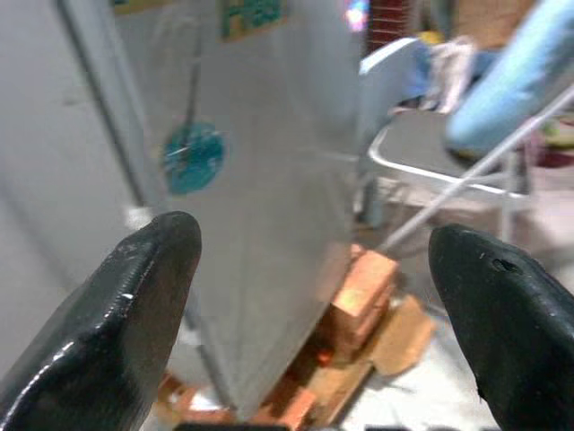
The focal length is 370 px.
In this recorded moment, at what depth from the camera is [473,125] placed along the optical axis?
79.0cm

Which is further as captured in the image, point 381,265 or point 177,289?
point 381,265

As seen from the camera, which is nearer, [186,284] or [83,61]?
[186,284]

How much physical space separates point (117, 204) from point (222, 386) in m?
0.32

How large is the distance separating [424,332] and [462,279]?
928mm

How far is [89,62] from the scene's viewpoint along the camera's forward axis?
0.778 ft

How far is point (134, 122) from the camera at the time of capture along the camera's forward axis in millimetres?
258

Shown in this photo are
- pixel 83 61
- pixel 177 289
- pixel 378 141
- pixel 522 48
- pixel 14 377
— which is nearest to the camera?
pixel 14 377

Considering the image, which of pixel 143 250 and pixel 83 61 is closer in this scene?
pixel 143 250

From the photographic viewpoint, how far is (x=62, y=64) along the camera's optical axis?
0.25m

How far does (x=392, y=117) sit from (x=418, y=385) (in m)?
0.70

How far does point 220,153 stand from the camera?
33.7 cm

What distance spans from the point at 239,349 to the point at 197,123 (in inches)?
12.59

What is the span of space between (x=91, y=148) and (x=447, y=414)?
2.803ft

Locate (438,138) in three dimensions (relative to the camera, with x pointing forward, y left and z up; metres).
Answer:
(0.930, -0.381, 0.197)

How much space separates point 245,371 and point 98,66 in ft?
1.45

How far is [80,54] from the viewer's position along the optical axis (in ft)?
0.78

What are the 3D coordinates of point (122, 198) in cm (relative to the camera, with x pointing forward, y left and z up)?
(32.4, 15.0, 1.5)

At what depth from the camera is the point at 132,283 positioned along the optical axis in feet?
0.21

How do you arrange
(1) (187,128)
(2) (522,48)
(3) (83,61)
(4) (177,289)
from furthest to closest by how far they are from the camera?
(2) (522,48), (1) (187,128), (3) (83,61), (4) (177,289)

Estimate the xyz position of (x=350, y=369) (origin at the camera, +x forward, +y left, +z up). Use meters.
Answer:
(0.843, -0.141, -0.358)

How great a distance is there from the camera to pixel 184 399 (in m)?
0.65

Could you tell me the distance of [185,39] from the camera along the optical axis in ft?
0.88
